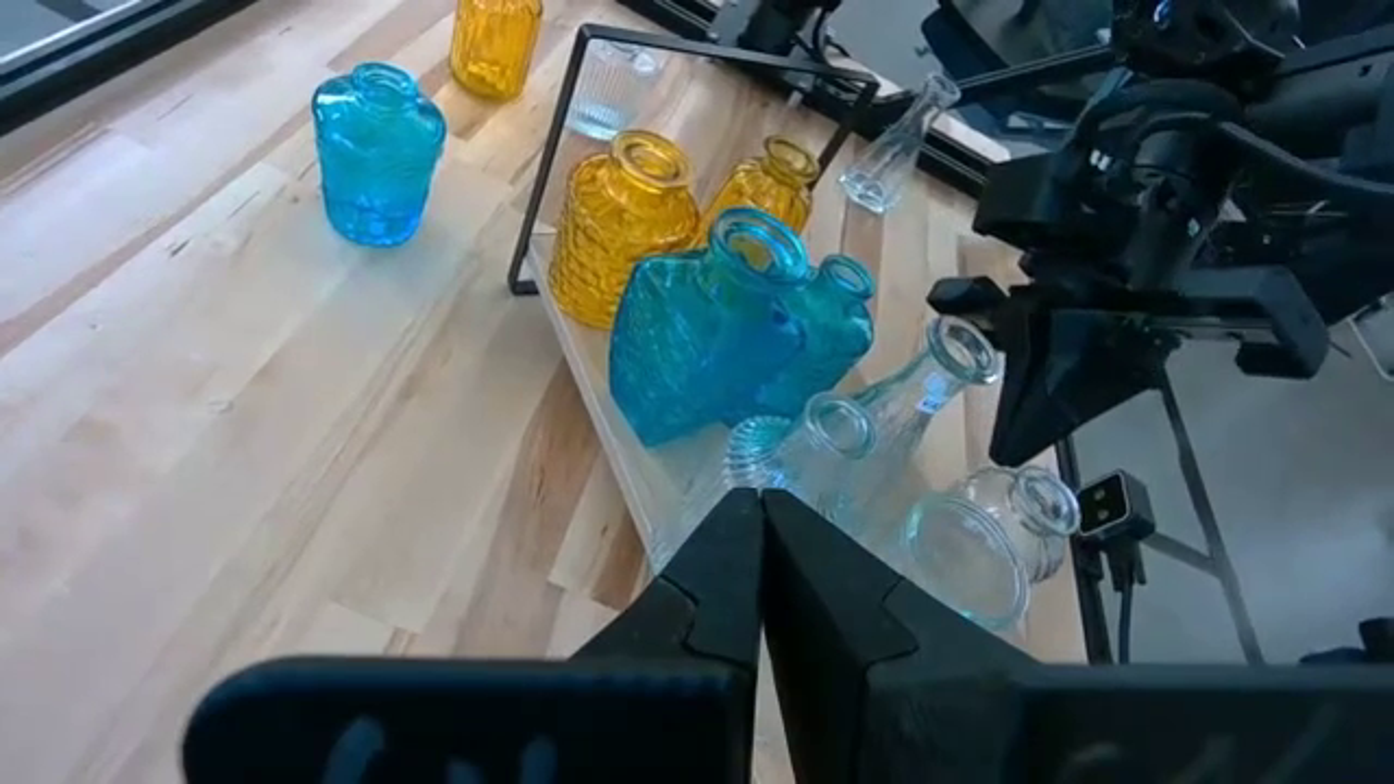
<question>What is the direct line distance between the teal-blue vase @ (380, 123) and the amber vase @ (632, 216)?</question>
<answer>about 152 millimeters</answer>
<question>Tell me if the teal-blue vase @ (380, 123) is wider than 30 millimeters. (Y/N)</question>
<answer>Y</answer>
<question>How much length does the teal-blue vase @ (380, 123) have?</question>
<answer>about 101 millimeters</answer>
